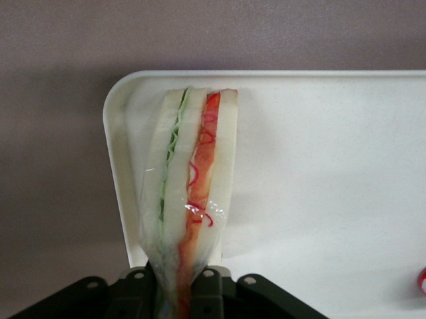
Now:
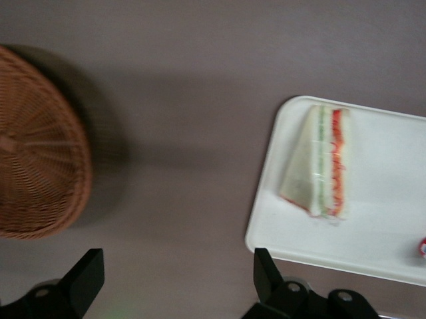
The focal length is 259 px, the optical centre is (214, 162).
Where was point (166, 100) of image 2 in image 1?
out of view
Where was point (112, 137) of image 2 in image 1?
out of view
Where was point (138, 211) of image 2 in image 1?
out of view
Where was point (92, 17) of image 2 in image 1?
out of view
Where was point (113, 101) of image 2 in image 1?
out of view
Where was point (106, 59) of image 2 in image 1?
out of view
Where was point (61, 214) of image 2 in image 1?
out of view
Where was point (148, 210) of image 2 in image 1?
out of view
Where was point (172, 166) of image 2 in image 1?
out of view
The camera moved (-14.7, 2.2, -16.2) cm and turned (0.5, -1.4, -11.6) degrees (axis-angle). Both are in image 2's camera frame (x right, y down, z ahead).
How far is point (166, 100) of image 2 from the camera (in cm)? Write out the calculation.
Match in image 1: out of view, so can't triangulate
Depth by eye ≈ 35.7 cm
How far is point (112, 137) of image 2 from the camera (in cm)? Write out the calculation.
Match in image 1: out of view, so can't triangulate
Depth by eye ≈ 38.4 cm
